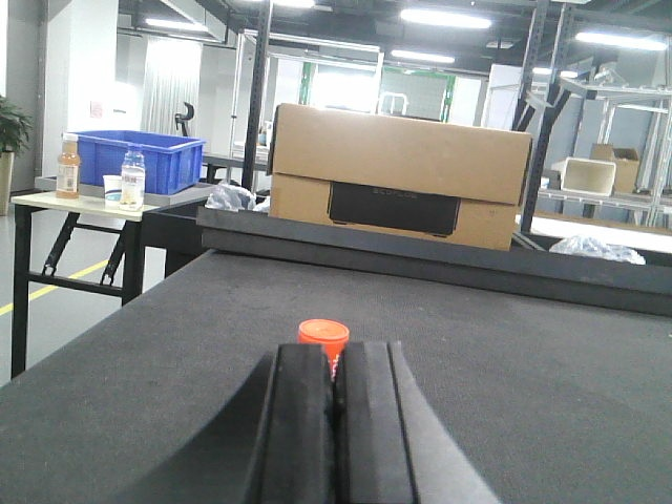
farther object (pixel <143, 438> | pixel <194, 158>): pixel <194, 158>
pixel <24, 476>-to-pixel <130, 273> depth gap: 1.07m
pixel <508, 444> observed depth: 0.45m
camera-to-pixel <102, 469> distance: 0.36m
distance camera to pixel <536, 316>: 0.82m
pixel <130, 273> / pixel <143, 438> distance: 1.10m
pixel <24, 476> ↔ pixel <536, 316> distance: 0.71m
